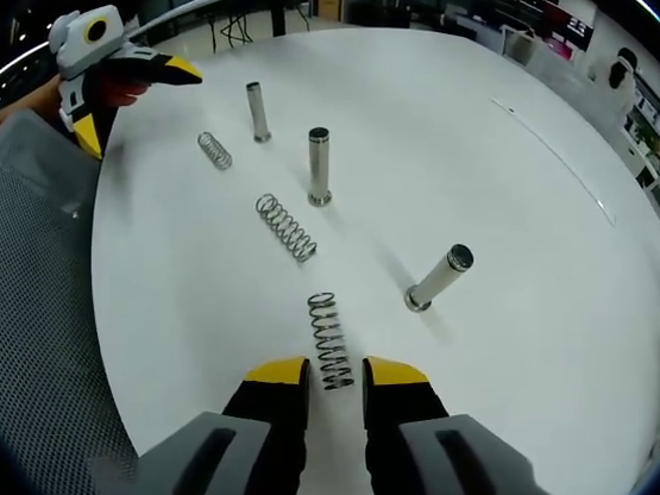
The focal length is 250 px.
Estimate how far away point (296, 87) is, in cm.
27.4
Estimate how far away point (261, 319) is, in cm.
13.6
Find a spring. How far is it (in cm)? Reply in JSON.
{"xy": [327, 332], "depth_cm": 13.3}
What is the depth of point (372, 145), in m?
0.21
